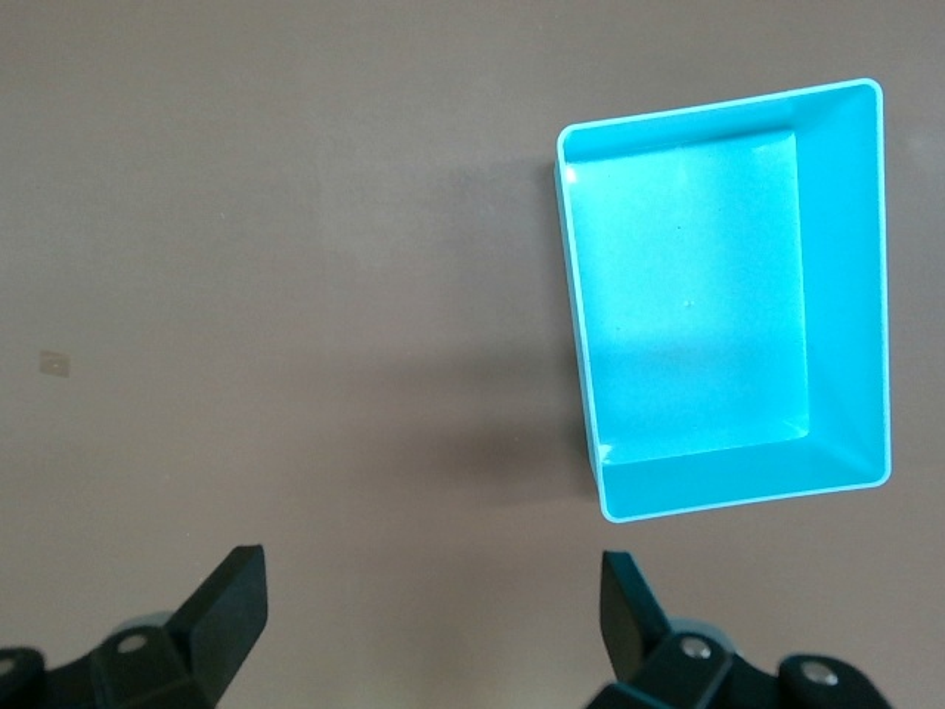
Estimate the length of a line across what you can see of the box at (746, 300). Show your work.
True span ≈ 24.4 cm
Edges: (574, 322), (886, 283)
Span in pixels = √((886 − 574)² + (322 − 283)²) = 314 px
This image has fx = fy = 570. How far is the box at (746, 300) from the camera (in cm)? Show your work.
Depth = focal length × true span ÷ span in pixels = 570 × 24.4 ÷ 314 = 44.3 cm
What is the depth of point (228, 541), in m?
0.595
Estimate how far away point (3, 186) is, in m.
0.537
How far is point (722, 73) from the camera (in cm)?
51.1
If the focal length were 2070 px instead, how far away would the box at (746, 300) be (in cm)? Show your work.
Depth = focal length × true span ÷ span in pixels = 2070 × 24.4 ÷ 314 = 160.9 cm
